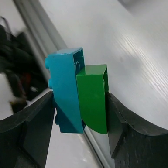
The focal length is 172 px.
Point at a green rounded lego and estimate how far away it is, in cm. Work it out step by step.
Pixel: (94, 97)
Edge pixels: (79, 100), (104, 99)
Apparent size = √((104 − 79)² + (100 − 99)²) = 25 px
Actual size ≈ 1.8 cm
Depth = focal length × actual size / apparent size = 172 × 1.8 / 25 = 12.4 cm
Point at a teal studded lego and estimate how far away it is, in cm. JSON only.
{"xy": [67, 95], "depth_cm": 12.4}
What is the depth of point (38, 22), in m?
0.479
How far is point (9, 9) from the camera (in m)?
0.534
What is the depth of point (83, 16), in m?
0.412
